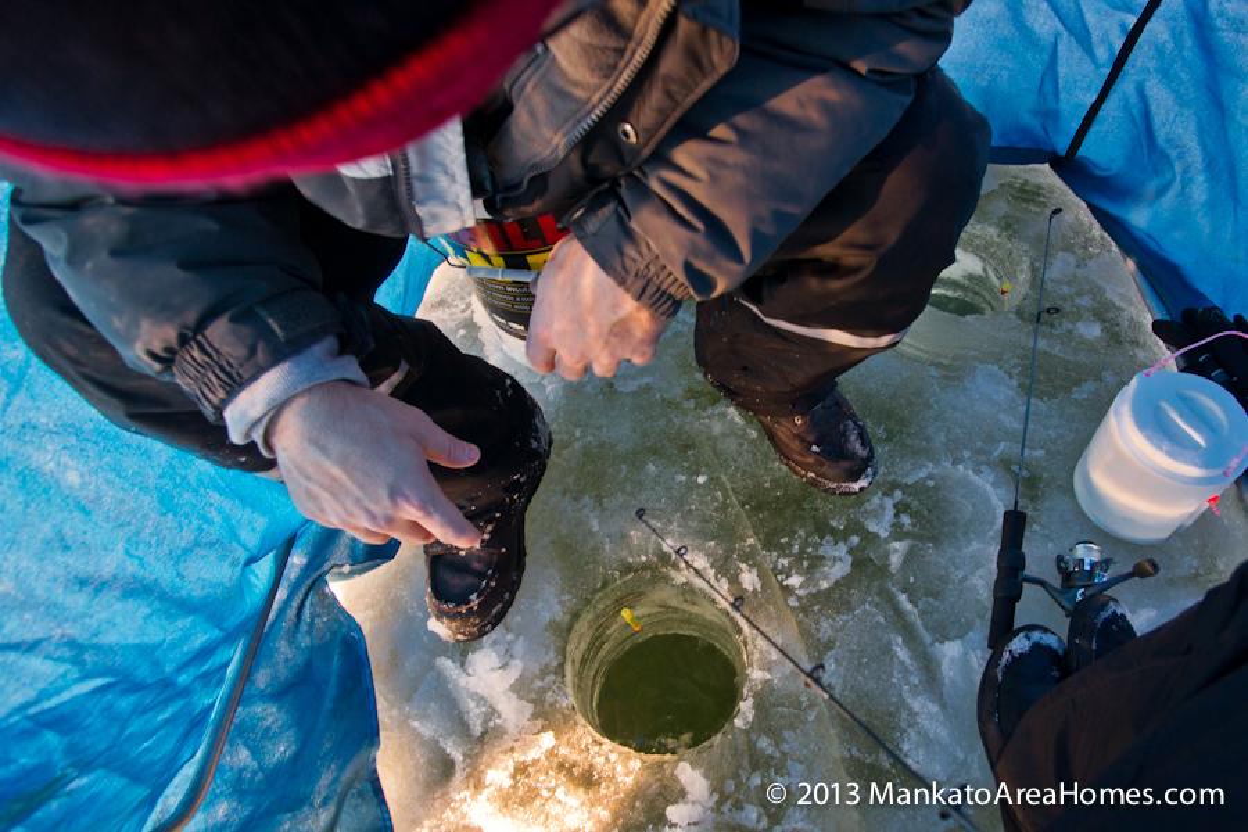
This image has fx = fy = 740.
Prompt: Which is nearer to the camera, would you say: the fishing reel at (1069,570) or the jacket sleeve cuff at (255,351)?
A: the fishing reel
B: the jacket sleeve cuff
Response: B

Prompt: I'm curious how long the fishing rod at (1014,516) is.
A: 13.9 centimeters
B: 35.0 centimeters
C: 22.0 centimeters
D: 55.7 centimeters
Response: D

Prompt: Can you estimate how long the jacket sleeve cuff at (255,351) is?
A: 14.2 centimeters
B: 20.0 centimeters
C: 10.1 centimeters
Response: A

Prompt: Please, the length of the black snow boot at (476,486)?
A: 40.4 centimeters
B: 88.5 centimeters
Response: A

